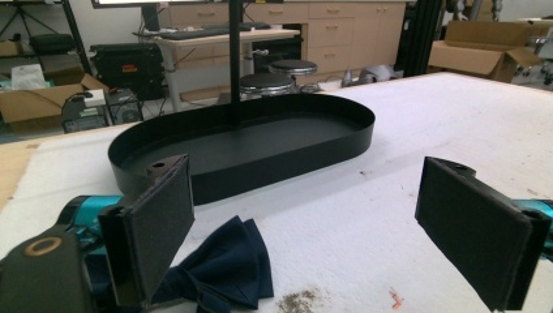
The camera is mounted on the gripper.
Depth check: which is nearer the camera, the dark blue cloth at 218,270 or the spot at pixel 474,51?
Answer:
It's the dark blue cloth at 218,270.
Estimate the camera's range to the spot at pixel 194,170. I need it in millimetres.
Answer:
The depth is 281 millimetres.
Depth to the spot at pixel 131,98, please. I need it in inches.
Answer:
Its depth is about 61.8 inches.
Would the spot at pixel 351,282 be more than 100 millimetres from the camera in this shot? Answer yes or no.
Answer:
Yes
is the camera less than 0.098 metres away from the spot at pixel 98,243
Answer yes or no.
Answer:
Yes
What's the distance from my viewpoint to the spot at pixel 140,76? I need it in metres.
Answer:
Maybe 2.593 metres.
